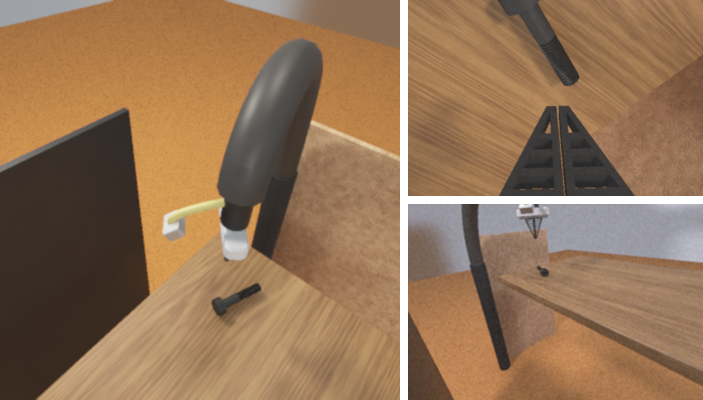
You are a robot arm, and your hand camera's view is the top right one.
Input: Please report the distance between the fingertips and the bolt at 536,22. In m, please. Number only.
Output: 0.131
